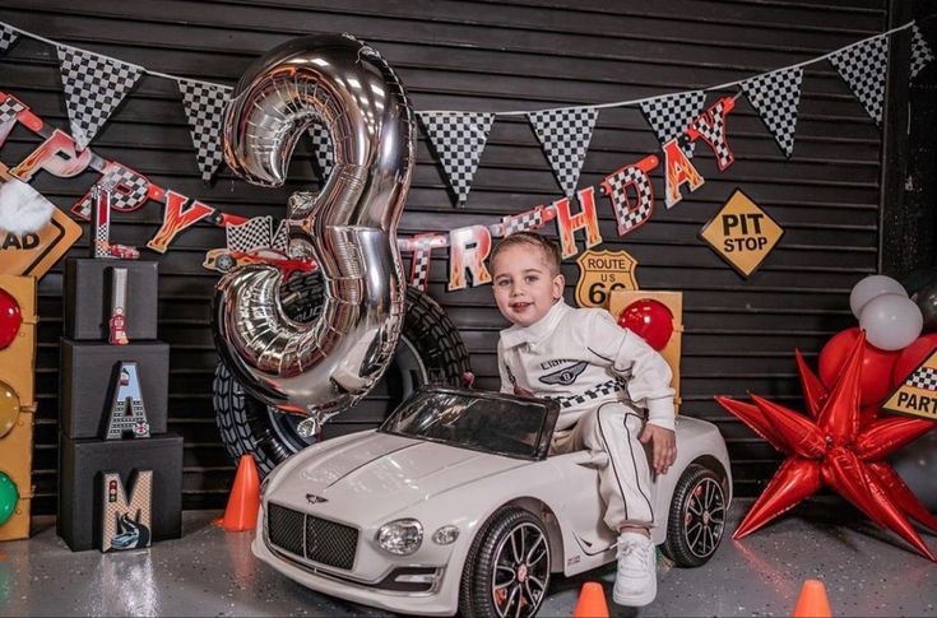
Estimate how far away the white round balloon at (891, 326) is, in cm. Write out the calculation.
Endpoints: (858, 322), (923, 322)
Actual size ≈ 29.7 cm
Apparent size = 923 - 858 = 65 px
Focal length ≈ 900 px
Distance from the camera = focal length * actual size / apparent size = 900 * 29.7 / 65 = 411.2 cm
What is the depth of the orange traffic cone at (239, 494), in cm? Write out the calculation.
Endpoints: (251, 455), (225, 530)
Actual size ≈ 34.5 cm
Apparent size = sqrt((251 - 225)^2 + (530 - 455)^2) = 79 px
Distance from the camera = focal length * actual size / apparent size = 900 * 34.5 / 79 = 393.0 cm
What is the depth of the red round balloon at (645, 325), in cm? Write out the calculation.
Endpoints: (626, 307), (670, 339)
Actual size ≈ 26.1 cm
Apparent size = sqrt((670 - 626)^2 + (339 - 307)^2) = 54 px
Distance from the camera = focal length * actual size / apparent size = 900 * 26.1 / 54 = 435.0 cm
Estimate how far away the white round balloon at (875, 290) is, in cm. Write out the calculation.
Endpoints: (850, 309), (902, 285)
Actual size ≈ 28.1 cm
Apparent size = sqrt((902 - 850)^2 + (309 - 285)^2) = 57 px
Distance from the camera = focal length * actual size / apparent size = 900 * 28.1 / 57 = 443.7 cm
